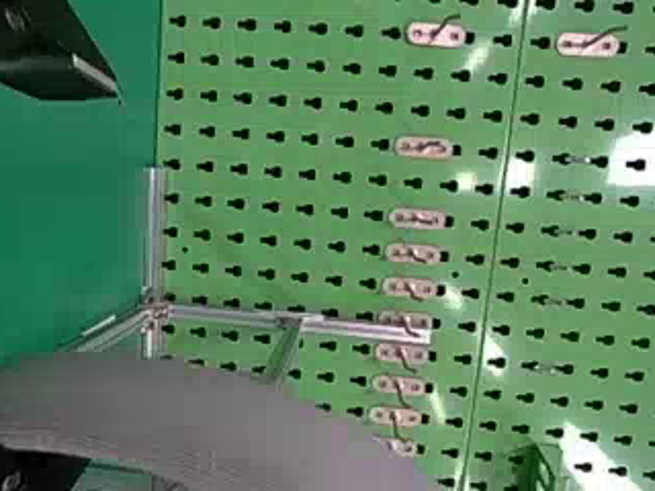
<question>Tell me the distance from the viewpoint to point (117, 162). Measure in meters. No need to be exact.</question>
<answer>0.55 meters</answer>
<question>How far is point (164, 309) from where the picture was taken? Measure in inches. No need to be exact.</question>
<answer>25 inches</answer>
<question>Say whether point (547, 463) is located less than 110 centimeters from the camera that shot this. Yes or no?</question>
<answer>Yes</answer>
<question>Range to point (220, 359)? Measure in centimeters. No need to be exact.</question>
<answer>68 centimeters</answer>
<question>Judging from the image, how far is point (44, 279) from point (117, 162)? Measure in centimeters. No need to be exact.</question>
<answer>18 centimeters</answer>
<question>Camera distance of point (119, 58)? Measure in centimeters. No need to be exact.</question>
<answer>54 centimeters</answer>
